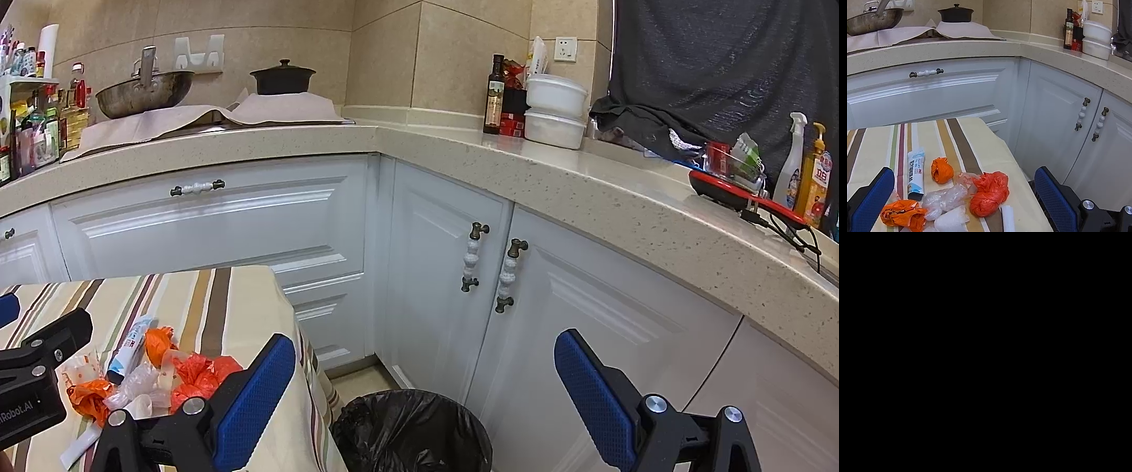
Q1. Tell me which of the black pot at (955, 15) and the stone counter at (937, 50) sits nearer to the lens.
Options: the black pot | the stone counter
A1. the stone counter

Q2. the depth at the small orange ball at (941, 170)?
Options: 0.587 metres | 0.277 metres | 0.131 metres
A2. 0.277 metres

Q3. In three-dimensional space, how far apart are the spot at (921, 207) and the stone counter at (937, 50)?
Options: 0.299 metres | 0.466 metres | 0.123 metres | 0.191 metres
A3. 0.466 metres

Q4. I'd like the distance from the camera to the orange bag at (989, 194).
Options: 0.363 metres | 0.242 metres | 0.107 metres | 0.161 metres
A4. 0.242 metres

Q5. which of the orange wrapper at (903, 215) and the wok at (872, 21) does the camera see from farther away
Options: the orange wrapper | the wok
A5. the wok

